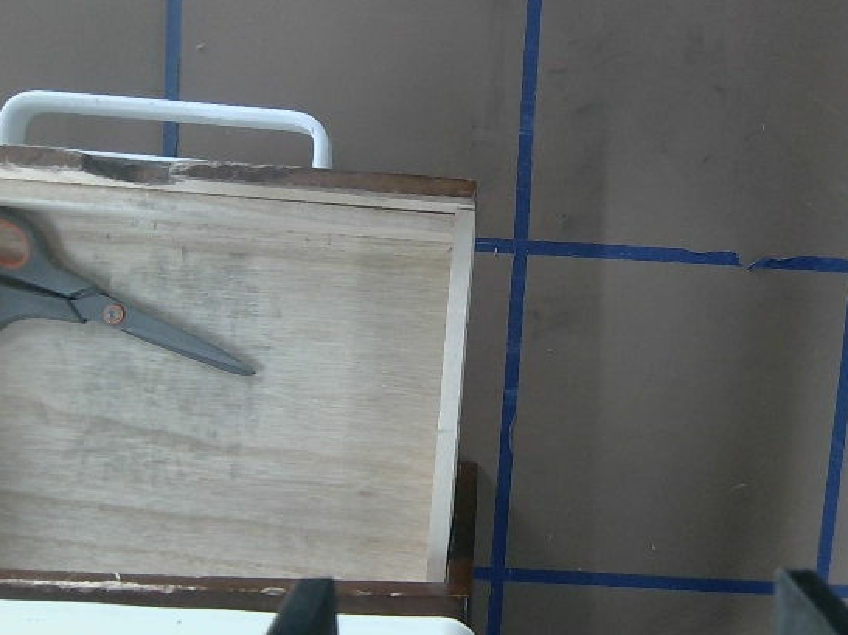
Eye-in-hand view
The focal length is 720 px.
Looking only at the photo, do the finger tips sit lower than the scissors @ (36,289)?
yes

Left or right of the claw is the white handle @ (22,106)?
left

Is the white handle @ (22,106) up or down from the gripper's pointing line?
up

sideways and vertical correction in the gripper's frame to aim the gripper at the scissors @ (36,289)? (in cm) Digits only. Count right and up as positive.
-26.0, 5.4

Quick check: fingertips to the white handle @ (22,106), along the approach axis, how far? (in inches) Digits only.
8.2

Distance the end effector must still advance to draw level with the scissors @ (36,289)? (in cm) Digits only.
22.8

